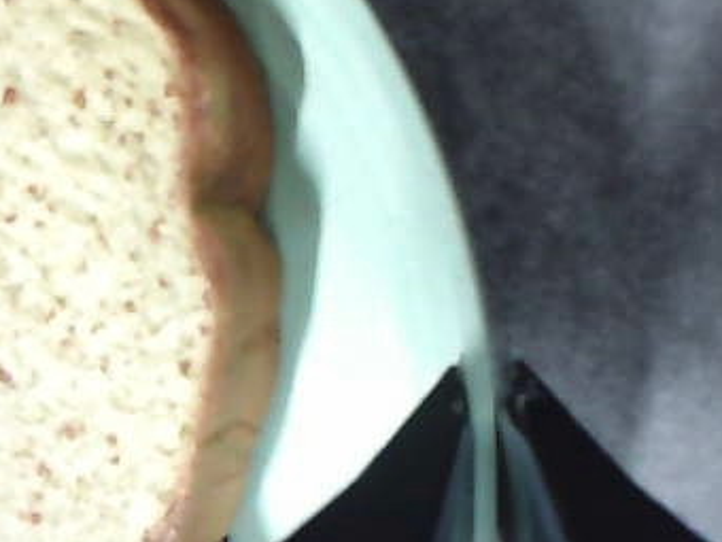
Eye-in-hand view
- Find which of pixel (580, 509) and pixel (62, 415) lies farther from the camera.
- pixel (62, 415)
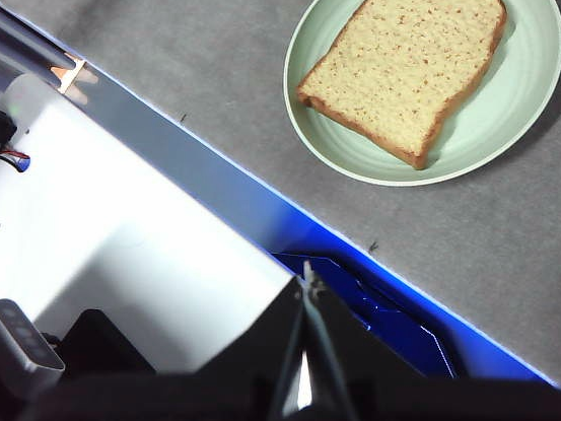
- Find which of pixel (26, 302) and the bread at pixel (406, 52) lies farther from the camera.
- pixel (26, 302)
